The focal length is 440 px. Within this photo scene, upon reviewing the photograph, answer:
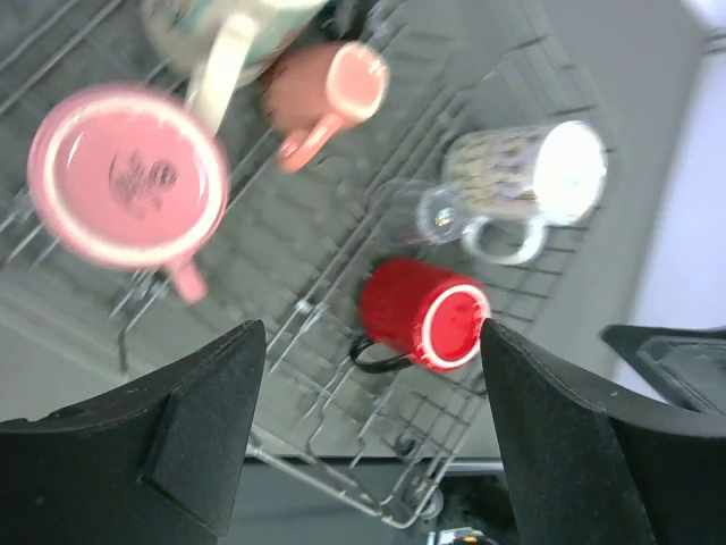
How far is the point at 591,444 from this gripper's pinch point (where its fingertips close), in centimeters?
8.5

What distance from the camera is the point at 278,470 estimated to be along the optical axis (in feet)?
1.348

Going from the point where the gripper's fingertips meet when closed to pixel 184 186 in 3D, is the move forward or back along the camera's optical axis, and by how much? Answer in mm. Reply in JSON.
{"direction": "forward", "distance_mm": 72}

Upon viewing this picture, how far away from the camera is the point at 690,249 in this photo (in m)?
0.703

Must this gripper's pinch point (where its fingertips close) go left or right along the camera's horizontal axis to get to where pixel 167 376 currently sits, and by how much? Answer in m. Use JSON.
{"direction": "left", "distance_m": 0.045}

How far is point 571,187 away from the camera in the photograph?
0.374 metres

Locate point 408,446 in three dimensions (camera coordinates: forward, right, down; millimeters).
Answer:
(495, 45, 194)

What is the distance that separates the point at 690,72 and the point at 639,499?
0.853 m

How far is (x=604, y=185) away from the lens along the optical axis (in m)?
0.608

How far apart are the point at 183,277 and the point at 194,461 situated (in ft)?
0.629

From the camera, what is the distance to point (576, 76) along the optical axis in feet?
1.790

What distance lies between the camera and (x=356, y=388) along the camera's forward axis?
1.447 feet

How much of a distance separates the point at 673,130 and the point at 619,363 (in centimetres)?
37.6

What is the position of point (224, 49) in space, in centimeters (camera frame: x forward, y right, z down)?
(22.2, -7.3, -11.3)

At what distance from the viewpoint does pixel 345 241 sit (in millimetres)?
410

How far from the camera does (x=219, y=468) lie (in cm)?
10.5

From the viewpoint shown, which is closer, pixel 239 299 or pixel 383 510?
pixel 239 299

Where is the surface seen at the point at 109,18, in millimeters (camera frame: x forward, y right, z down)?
(291, -172, -169)

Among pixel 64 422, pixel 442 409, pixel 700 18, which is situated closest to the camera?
pixel 64 422

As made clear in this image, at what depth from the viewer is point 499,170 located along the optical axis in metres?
0.389

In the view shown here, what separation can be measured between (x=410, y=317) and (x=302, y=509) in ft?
0.745

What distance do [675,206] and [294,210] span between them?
661 mm

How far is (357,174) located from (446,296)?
14.1 cm

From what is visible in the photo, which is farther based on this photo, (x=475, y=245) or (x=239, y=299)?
(x=475, y=245)

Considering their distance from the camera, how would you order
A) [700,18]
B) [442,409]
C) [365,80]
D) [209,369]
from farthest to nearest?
[700,18] → [442,409] → [365,80] → [209,369]

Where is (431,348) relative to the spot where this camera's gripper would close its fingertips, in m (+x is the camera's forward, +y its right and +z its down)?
(0.208, 0.049, 0.041)

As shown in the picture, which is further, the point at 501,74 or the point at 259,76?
the point at 501,74
